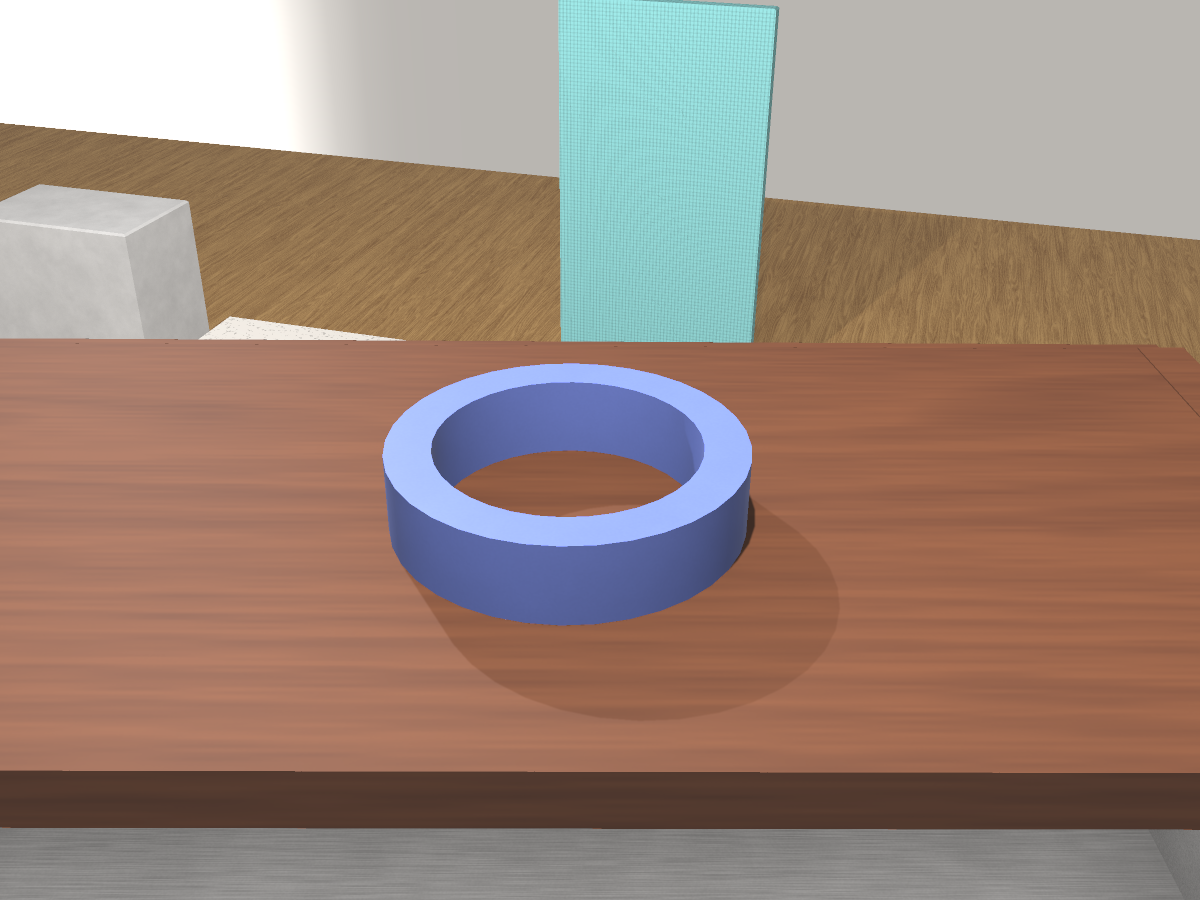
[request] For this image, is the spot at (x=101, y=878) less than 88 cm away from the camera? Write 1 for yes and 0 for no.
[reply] 1
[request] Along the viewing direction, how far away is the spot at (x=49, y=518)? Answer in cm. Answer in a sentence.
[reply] The estimated depth of the spot at (x=49, y=518) from the camera is 35.3 cm.
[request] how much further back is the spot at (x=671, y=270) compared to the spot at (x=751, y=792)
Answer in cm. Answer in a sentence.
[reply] From the camera, the spot at (x=671, y=270) is more distant than the spot at (x=751, y=792) by 261.4 cm.
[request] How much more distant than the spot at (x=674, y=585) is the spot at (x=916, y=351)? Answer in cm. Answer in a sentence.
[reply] The front-to-back separation from the spot at (x=674, y=585) back to the spot at (x=916, y=351) is 13.9 cm.
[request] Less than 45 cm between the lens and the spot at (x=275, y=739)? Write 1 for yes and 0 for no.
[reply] 1
